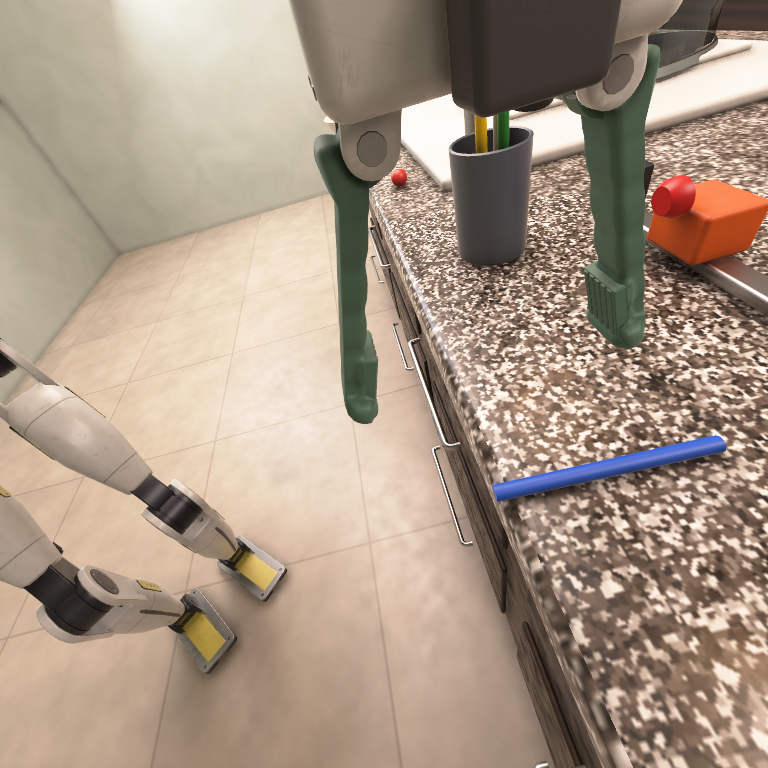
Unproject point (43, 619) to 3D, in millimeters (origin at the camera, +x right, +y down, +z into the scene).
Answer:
(-573, 396, 637)

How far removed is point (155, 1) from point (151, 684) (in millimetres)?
3811

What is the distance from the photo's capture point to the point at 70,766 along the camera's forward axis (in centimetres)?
94.2

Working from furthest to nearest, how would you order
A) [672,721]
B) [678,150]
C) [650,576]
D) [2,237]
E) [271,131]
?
[271,131] > [2,237] > [678,150] > [650,576] > [672,721]

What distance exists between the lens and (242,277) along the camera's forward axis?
2.677 meters

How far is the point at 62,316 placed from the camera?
275.6 centimetres

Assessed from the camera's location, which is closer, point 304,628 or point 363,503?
point 304,628

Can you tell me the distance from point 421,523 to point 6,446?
214.4 centimetres

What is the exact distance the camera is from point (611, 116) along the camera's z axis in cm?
12.4

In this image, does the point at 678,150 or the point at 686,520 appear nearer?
the point at 686,520

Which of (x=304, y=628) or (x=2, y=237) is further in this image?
(x=2, y=237)

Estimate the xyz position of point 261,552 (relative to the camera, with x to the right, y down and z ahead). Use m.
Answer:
(-0.387, 0.533, 1.198)

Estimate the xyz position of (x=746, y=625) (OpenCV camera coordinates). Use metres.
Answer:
(0.188, 0.125, 0.196)

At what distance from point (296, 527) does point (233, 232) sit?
2.964 m

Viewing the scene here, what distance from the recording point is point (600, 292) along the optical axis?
0.602 feet

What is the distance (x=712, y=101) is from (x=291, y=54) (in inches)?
126.18

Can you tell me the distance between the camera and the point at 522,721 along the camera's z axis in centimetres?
82.5

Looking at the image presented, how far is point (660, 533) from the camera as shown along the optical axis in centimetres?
23.4

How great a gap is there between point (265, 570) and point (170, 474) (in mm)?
673

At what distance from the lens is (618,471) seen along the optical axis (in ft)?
0.844

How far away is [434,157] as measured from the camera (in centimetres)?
74.8

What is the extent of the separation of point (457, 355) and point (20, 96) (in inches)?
162.99

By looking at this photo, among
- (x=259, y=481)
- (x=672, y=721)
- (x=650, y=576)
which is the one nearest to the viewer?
(x=672, y=721)
